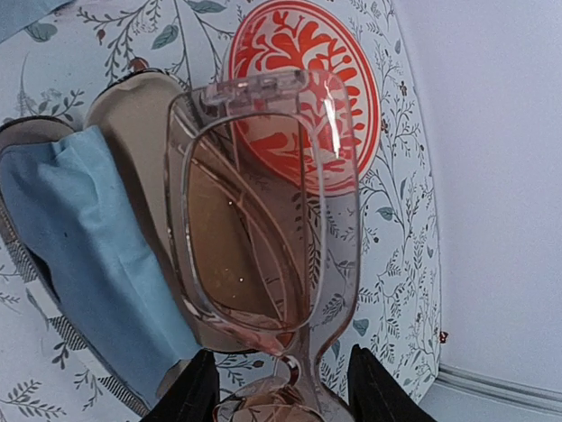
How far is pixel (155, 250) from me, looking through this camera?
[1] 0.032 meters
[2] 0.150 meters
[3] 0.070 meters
2

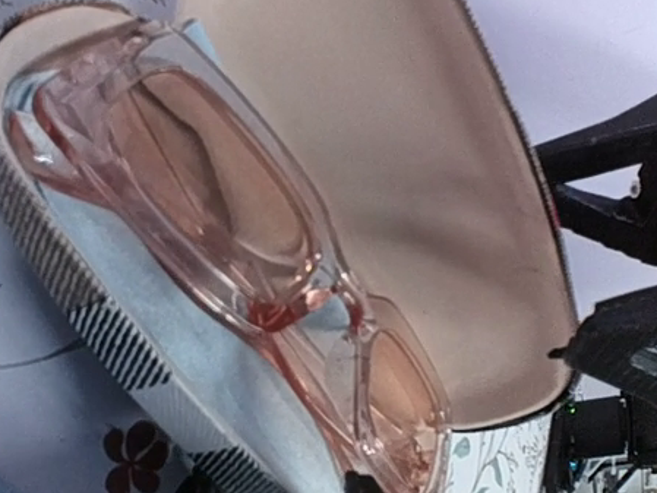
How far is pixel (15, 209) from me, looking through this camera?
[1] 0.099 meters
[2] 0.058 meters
2

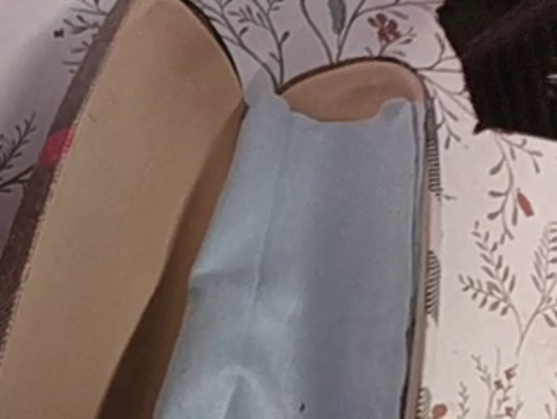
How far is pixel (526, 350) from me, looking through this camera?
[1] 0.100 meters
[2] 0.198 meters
2

